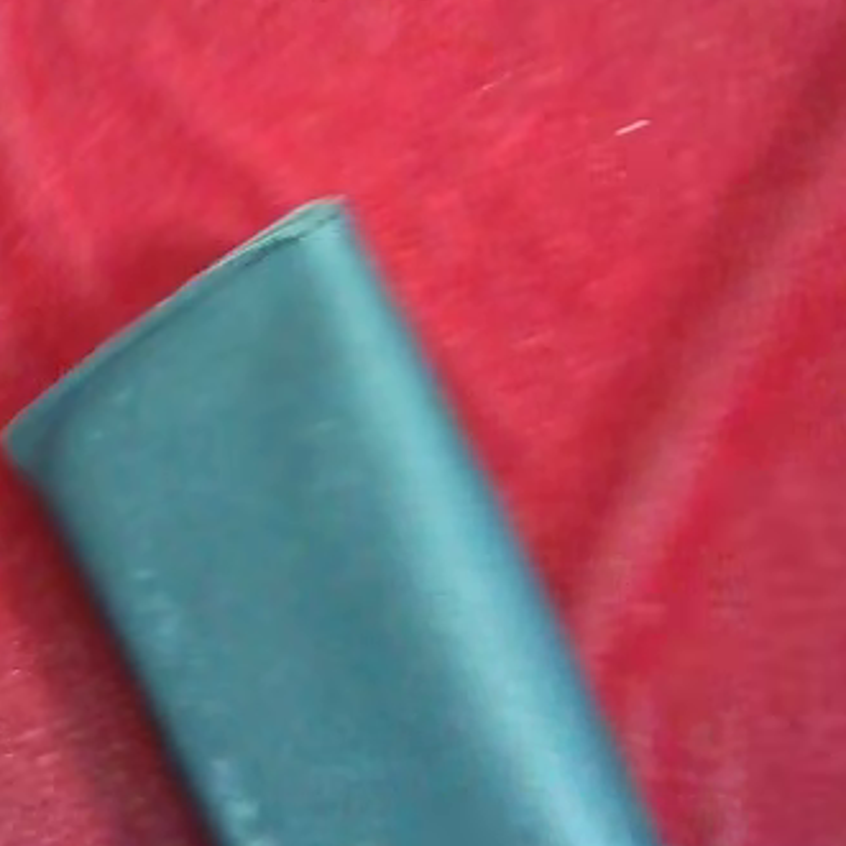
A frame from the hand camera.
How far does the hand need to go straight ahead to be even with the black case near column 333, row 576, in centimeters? 10.6 cm ahead.
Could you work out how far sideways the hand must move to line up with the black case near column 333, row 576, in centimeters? Estimate: 0.8 cm to the right.
